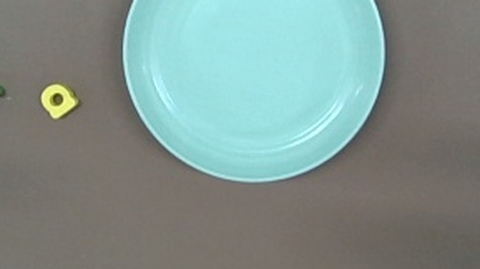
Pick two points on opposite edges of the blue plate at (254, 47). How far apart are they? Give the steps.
Real span ≈ 19.7 cm
Opposite edges: (123, 52), (384, 52)
Span in pixels = 384 − 123 = 261 px
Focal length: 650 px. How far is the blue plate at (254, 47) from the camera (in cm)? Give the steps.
Distance from the camera = focal length × real span ÷ span in pixels = 650 × 19.7 ÷ 261 = 49.1 cm
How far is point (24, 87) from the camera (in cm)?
52.6
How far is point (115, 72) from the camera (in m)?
0.519
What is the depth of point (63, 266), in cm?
55.1
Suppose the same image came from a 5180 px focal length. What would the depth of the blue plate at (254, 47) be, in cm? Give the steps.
Distance from the camera = focal length × real span ÷ span in pixels = 5180 × 19.7 ÷ 261 = 391.0 cm
